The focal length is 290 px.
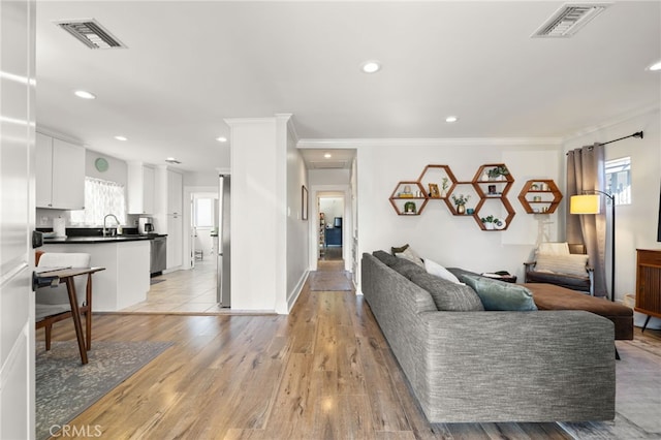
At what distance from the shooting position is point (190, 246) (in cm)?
725

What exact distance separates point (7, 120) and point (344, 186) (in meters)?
6.62

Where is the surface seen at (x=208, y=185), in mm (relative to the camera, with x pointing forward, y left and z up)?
(7184, 3068, 867)

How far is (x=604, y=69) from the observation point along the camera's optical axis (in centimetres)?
248

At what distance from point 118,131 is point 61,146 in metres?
1.06

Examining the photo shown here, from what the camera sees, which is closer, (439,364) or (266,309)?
(439,364)

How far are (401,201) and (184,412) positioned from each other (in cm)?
382

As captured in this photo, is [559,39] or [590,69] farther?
[590,69]

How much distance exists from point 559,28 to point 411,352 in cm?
238

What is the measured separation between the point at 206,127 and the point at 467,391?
4.09m

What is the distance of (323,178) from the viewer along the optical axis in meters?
7.29

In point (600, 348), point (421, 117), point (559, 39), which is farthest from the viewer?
point (421, 117)

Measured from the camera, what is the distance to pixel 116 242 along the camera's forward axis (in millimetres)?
3609

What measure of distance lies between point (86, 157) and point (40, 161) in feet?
3.49

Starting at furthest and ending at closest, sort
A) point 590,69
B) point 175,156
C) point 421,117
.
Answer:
point 175,156 > point 421,117 > point 590,69

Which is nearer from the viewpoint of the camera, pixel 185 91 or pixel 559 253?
pixel 185 91

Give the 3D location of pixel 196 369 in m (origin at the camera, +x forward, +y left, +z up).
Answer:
(2.19, 1.02, -1.14)

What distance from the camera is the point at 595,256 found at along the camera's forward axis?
3822mm

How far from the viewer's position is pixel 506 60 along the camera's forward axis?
2320 mm

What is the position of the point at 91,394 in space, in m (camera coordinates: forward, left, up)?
(1.86, 1.55, -1.13)

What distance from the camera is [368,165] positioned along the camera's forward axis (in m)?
4.58

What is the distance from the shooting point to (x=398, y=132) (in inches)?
165

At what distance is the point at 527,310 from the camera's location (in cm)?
165
